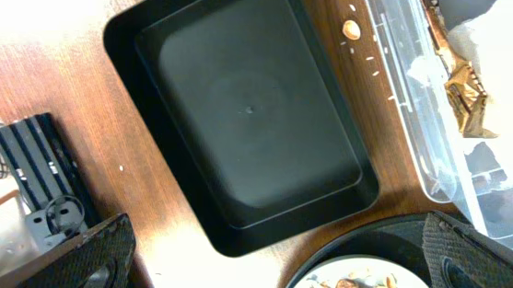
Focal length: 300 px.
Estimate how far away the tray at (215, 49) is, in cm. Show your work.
Actual size ≈ 19.4 cm
Edge pixels: (158, 145), (330, 67)
Size in the image = √((330 - 158)² + (145 - 67)²) = 189 px
Distance = focal length × actual size / size in the image = 300 × 19.4 / 189 = 30.8 cm
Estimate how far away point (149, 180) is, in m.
0.350
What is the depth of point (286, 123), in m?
0.326
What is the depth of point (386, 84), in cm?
31.3
